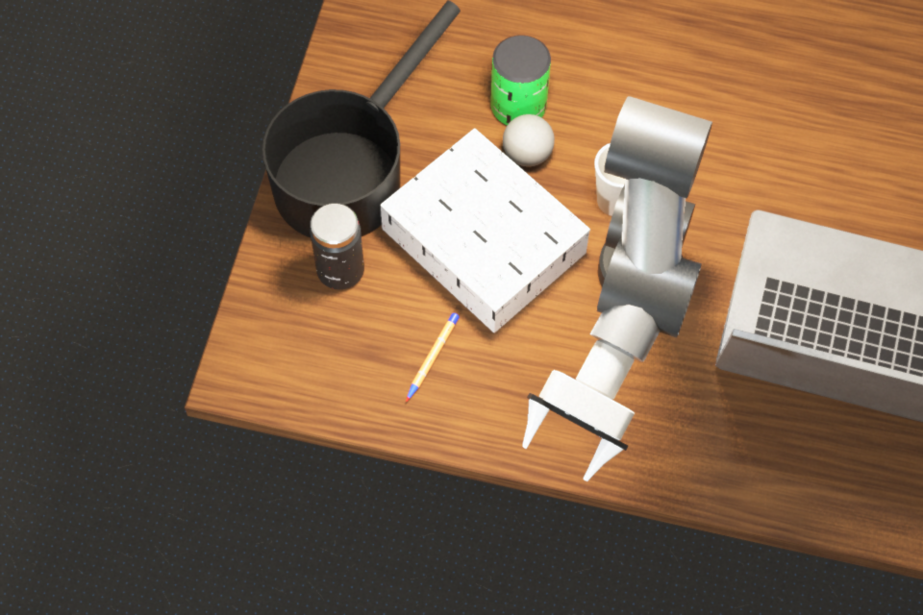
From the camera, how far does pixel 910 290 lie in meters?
1.92

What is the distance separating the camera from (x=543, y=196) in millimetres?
1916

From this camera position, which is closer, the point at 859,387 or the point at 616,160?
the point at 616,160

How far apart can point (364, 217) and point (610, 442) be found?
1.699 feet

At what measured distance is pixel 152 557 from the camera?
8.918 feet

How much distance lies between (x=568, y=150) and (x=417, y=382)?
388mm

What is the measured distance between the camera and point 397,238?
194.5 cm

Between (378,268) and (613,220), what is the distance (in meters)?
0.32

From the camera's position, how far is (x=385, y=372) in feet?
6.16

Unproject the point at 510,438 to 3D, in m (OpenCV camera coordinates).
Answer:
(0.058, 0.156, 1.839)

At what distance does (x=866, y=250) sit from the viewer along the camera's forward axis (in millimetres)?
1942

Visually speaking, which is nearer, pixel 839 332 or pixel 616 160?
pixel 616 160

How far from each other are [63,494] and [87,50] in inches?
38.31

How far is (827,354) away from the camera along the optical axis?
166.0cm

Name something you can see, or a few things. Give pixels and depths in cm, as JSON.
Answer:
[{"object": "ball", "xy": [528, 140], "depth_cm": 195.4}, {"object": "box", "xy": [485, 230], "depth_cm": 189.5}]

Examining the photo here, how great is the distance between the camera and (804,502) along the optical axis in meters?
1.80

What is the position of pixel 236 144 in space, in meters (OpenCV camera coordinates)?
(-0.451, -0.327, 3.103)
